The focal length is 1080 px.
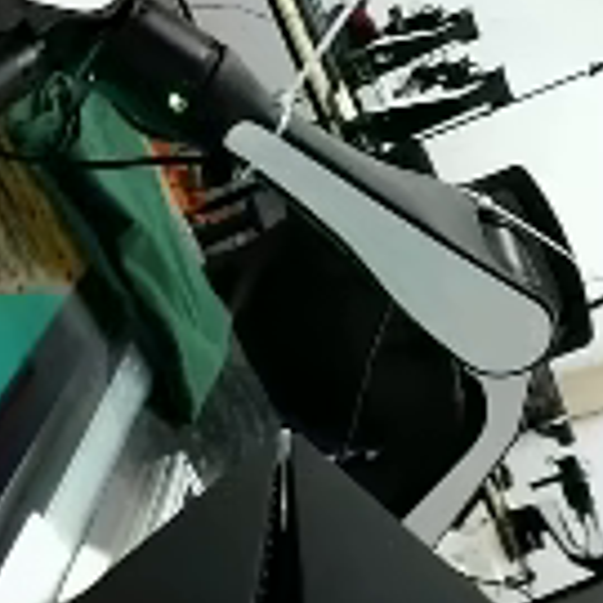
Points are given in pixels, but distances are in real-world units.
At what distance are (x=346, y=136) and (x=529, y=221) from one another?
125.9 centimetres

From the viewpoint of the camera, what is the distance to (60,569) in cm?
71.8

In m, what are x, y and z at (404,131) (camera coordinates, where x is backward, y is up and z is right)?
(-3.014, 0.475, 0.287)

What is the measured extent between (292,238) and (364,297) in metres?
0.176

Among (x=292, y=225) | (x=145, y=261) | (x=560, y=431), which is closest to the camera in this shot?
(x=145, y=261)

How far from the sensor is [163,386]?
0.995 metres

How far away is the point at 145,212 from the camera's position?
0.977m

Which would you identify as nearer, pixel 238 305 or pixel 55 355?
pixel 55 355

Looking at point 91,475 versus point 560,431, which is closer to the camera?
point 91,475

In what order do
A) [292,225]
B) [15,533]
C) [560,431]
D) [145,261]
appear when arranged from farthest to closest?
[560,431]
[292,225]
[145,261]
[15,533]

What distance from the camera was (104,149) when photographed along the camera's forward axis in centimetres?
93.2

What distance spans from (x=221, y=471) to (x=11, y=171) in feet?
1.282

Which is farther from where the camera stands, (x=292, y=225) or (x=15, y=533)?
(x=292, y=225)

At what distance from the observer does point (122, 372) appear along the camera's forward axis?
3.021 feet

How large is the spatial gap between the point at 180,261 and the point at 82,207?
19.0 cm

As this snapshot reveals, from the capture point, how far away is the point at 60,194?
2.930 ft

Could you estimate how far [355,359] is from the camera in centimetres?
176.9

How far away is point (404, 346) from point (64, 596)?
3.560ft

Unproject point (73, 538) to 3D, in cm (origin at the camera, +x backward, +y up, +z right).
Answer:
(-73.8, -16.4, -15.8)

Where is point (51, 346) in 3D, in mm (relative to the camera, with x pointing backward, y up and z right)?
(-835, -35, -195)

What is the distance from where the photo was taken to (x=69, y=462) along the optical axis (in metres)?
0.779

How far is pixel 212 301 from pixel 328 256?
0.704 m

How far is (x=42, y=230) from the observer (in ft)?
2.909
